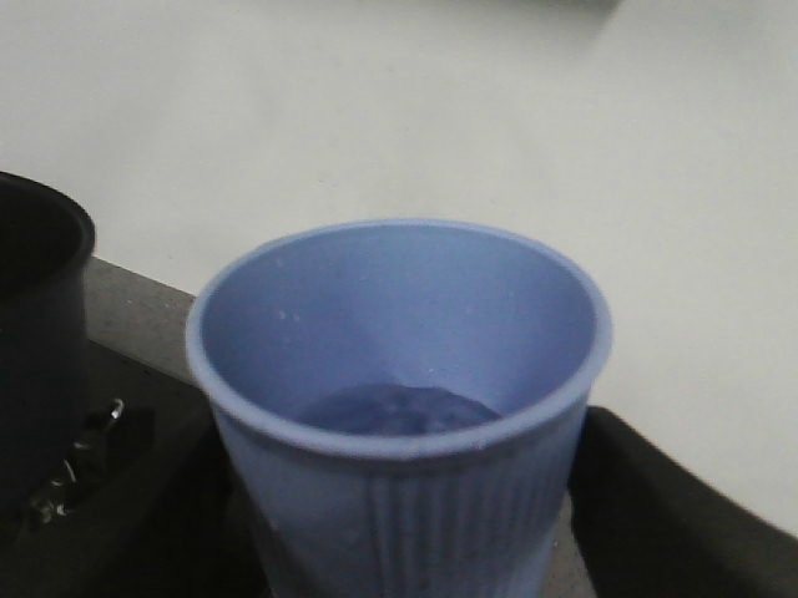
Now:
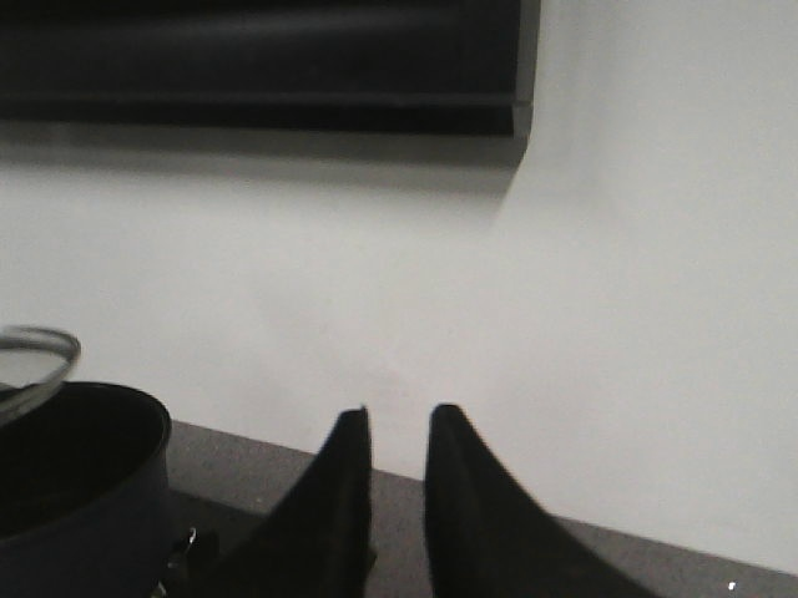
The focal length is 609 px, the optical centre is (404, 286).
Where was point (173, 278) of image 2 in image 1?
[135, 79]
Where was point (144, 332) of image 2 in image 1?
[88, 147]
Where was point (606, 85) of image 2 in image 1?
out of view
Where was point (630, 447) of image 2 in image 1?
[697, 387]
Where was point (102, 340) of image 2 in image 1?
[35, 151]
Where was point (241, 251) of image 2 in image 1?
[231, 53]
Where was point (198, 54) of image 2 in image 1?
out of view
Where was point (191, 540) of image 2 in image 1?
[115, 414]
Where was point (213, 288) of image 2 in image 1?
[187, 101]
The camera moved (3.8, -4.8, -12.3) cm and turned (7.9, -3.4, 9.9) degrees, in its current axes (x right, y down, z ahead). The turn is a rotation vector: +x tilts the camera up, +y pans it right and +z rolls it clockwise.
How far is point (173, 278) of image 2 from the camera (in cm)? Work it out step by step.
Match in image 1: (135, 79)
Lens distortion: small
Without the rotation = (135, 79) rotated by (-7.9, 3.4, -9.9) degrees = (162, 215)
Parallax in y = 215 - 278 = -63 px
Pixels from centre = 215 - 286 = -71 px
Depth = (focal length * move down - pixels from centre * move ahead) / parallax = (609 * (-4.8) - (-71) * (-12.3)) / (-63) = (-2923.2 - 873.3) / (-63) = -3796.5 / (-63) = 60.3 cm
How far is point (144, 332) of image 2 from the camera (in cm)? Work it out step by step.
Match in image 1: (88, 147)
Lens distortion: small
Without the rotation = (88, 147) rotated by (-7.9, 3.4, -9.9) degrees = (126, 286)
Parallax in y = 286 - 332 = -46 px
Pixels from centre = 286 - 286 = 0 px
Depth = (focal length * move down - pixels from centre * move ahead) / parallax = (609 * (-4.8) - 0 * (-12.3)) / (-46) = (-2923.2 - 0) / (-46) = -2923.2 / (-46) = 63.5 cm
